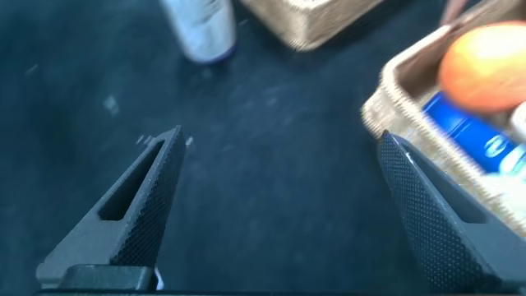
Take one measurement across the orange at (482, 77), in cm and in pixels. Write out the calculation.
Physical size ≈ 7.3 cm
Edge pixels: (482, 26), (482, 113)
Size in pixels = 113 − 26 = 87 px
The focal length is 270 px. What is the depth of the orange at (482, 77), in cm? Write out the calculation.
Distance from the camera = focal length × physical size ÷ size in pixels = 270 × 7.3 ÷ 87 = 22.7 cm
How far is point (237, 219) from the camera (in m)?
0.269
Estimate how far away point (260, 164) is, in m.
0.286
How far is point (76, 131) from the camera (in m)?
0.320
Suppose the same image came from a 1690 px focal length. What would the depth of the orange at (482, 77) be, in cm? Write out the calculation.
Distance from the camera = focal length × physical size ÷ size in pixels = 1690 × 7.3 ÷ 87 = 141.8 cm
